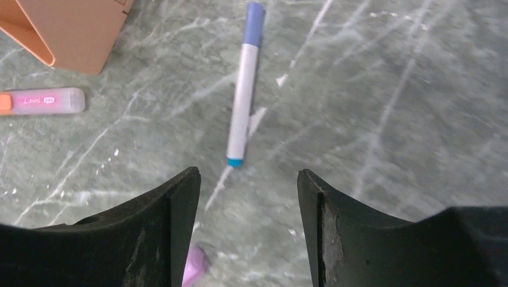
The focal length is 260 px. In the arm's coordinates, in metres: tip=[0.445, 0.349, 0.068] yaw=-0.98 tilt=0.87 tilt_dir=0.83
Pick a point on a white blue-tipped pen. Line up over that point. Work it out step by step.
White blue-tipped pen: pixel (238, 130)
Where the gripper would land: (270, 163)
Offset right in the picture ≈ -0.023 m
Offset up in the picture ≈ 0.026 m
Picture right, in the arm's axes = (cos(yaw), sin(yaw)) = (cos(-0.98), sin(-0.98)) = (0.557, -0.830)
Picture up, in the arm's axes = (-sin(yaw), cos(yaw)) = (0.830, 0.557)
Move = offset right × picture right + offset up × picture up = -0.023 × (0.557, -0.830) + 0.026 × (0.830, 0.557) = (0.009, 0.034) m
New position = tip + move = (0.445, 0.349) + (0.009, 0.034) = (0.454, 0.383) m
Distance to move = √(0.009² + 0.034²) = 0.035 m
Lined up before the move (within 0.02 m)? 0.035 ≥ 0.02, so no
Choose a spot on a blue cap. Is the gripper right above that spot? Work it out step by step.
Blue cap: pixel (254, 20)
Where the gripper would land: (270, 163)
Offset right in the picture ≈ -0.010 m
Offset up in the picture ≈ 0.108 m
Picture right, in the arm's axes = (cos(yaw), sin(yaw)) = (cos(-0.98), sin(-0.98)) = (0.557, -0.830)
Picture up, in the arm's axes = (-sin(yaw), cos(yaw)) = (0.830, 0.557)
Move = offset right × picture right + offset up × picture up = -0.010 × (0.557, -0.830) + 0.108 × (0.830, 0.557) = (0.084, 0.068) m
New position = tip + move = (0.445, 0.349) + (0.084, 0.068) = (0.529, 0.417) m
Distance to move = √(0.084² + 0.068²) = 0.108 m
Lined up (within 0.02 m)? 0.108 ≥ 0.02, so no
